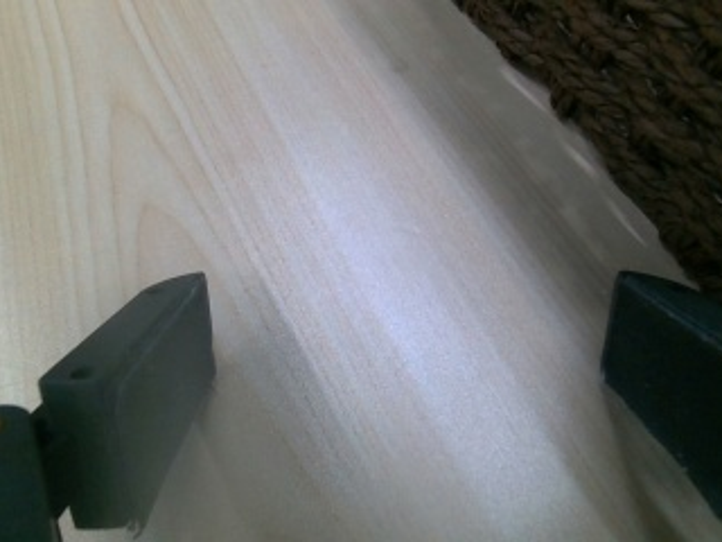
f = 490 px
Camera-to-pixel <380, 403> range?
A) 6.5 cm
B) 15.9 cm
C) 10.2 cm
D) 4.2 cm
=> C)
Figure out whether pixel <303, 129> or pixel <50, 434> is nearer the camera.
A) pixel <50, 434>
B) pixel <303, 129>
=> A)
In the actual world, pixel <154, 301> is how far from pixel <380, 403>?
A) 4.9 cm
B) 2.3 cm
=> A)
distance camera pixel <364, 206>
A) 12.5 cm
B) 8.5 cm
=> A)
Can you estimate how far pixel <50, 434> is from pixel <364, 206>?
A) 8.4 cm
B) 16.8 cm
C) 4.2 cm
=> A)
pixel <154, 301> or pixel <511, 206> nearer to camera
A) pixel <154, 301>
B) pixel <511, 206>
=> A)
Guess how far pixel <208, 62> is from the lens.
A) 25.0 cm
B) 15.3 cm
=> B)
